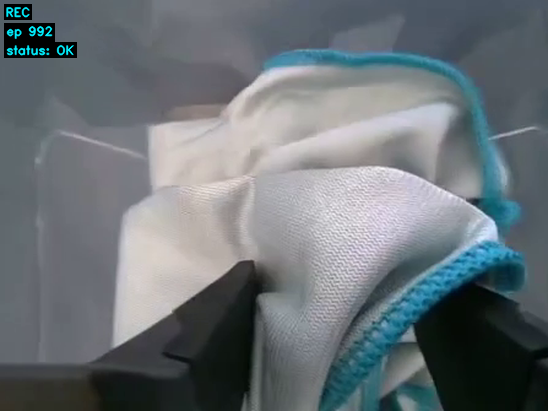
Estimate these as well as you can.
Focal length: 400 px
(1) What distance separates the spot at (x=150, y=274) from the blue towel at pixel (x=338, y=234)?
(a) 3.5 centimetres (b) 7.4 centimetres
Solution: b
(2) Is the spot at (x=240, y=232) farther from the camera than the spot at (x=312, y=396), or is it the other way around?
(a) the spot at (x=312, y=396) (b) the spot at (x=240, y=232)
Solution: b
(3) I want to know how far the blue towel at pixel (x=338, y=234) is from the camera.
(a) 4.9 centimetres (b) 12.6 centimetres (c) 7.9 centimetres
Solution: c
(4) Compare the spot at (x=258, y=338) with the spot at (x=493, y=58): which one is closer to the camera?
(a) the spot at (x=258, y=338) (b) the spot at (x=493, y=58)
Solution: a
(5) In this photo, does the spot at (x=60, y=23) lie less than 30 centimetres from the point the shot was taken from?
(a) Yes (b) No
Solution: a
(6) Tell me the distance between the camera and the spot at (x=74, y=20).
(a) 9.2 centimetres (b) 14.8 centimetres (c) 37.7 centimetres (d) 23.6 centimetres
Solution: d
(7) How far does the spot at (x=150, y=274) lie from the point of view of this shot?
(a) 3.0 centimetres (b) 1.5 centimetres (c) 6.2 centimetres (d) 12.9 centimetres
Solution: d
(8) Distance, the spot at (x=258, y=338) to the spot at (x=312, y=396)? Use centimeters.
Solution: 1.7 centimetres.
